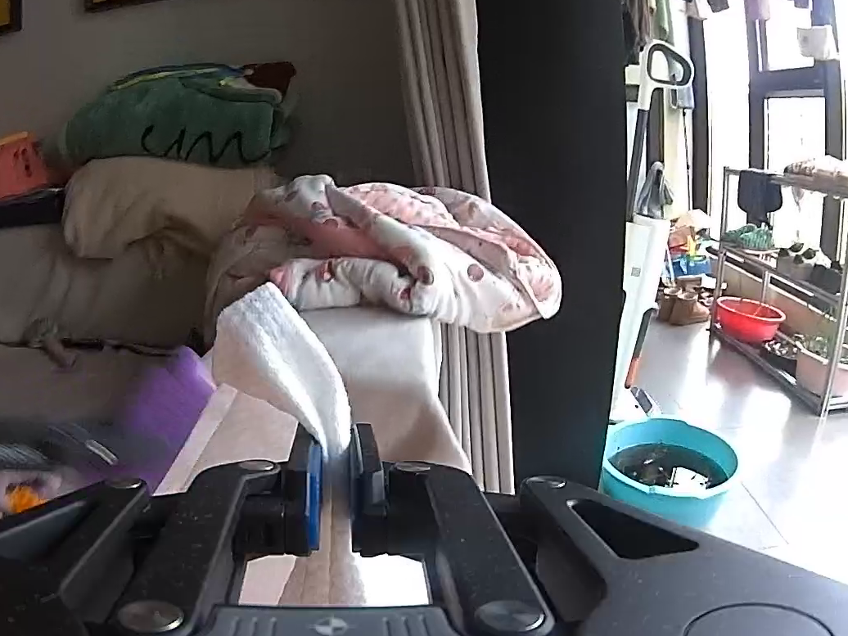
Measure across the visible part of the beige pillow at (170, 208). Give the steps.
Real span ≈ 16.8 cm
Edge pixels: (170, 160), (171, 245)
Span in the image = √((171 − 170)² + (245 − 160)²) = 85 px
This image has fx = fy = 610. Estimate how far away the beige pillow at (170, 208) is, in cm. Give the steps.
Depth = focal length × real span / span in the image = 610 × 16.8 / 85 = 120.6 cm
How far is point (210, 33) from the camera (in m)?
1.31
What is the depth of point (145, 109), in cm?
114.3
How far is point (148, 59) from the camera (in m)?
1.34
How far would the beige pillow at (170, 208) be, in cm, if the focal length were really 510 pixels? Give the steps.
Depth = focal length × real span / span in the image = 510 × 16.8 / 85 = 100.8 cm
